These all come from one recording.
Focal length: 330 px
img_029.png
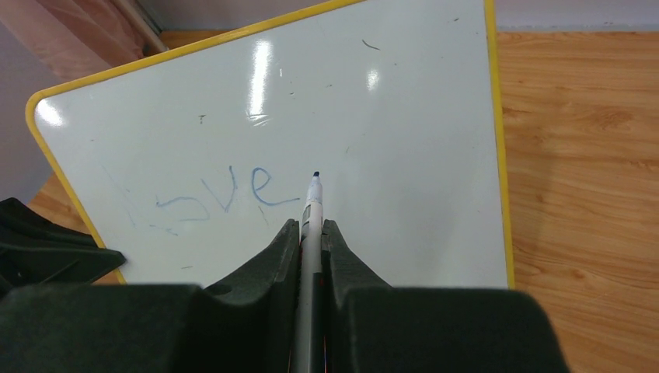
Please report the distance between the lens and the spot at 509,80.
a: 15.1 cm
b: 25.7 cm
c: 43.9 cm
c: 43.9 cm
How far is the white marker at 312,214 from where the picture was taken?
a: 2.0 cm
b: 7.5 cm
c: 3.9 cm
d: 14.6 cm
d: 14.6 cm
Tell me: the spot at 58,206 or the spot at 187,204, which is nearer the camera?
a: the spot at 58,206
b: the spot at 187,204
b: the spot at 187,204
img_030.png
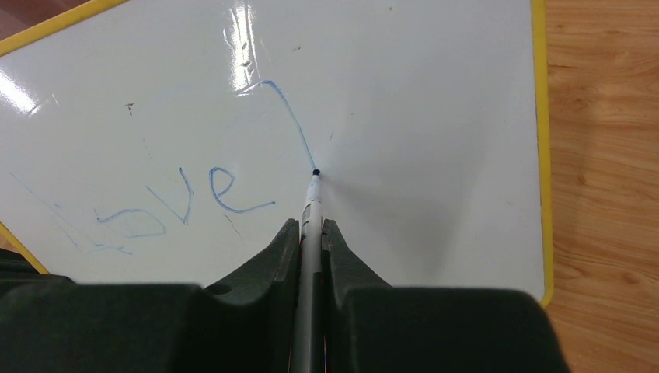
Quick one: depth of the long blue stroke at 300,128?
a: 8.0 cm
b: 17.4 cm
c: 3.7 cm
b: 17.4 cm
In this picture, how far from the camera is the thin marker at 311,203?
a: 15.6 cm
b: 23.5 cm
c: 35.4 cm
a: 15.6 cm
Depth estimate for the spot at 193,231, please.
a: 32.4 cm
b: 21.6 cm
b: 21.6 cm
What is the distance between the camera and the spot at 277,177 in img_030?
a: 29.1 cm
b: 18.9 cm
b: 18.9 cm
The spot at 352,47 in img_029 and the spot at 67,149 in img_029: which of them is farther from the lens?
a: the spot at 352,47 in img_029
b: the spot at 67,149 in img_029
b: the spot at 67,149 in img_029
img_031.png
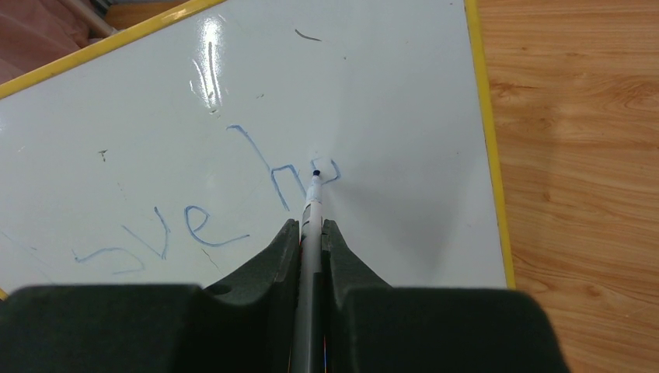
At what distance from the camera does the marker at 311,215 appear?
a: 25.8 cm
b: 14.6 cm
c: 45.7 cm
b: 14.6 cm
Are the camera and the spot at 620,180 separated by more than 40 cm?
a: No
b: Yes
a: No
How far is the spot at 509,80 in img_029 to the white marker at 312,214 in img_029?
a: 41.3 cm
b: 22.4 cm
a: 41.3 cm
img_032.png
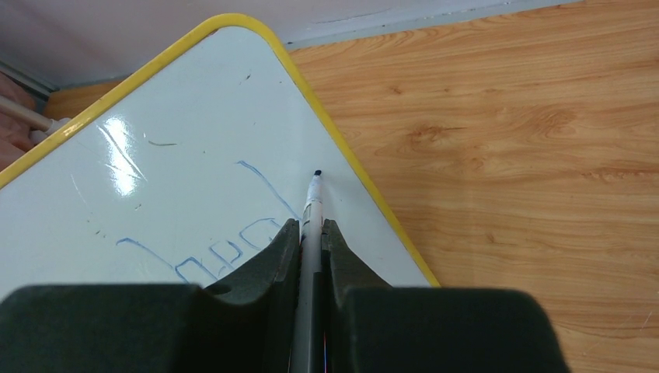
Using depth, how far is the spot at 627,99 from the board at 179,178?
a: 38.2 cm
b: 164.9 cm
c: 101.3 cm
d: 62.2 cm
a: 38.2 cm
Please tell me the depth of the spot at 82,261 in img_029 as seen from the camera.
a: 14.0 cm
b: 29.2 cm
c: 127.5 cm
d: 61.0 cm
b: 29.2 cm
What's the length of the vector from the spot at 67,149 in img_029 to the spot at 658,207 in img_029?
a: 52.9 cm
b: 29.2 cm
a: 52.9 cm
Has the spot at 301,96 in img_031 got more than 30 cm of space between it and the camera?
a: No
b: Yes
a: No
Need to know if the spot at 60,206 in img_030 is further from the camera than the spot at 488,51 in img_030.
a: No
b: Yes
b: Yes
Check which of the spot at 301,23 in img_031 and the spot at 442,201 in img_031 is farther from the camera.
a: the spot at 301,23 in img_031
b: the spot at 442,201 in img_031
b: the spot at 442,201 in img_031
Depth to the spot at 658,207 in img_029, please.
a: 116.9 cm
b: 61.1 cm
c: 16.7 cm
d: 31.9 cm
d: 31.9 cm
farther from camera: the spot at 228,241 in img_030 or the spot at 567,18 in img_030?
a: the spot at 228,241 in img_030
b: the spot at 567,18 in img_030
b: the spot at 567,18 in img_030
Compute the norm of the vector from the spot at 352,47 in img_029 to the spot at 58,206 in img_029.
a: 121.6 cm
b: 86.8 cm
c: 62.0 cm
c: 62.0 cm
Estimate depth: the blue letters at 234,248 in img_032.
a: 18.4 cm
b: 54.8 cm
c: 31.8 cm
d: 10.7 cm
a: 18.4 cm
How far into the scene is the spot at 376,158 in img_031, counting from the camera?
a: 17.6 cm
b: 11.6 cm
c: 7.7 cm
a: 17.6 cm
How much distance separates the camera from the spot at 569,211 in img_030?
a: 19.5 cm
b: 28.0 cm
b: 28.0 cm
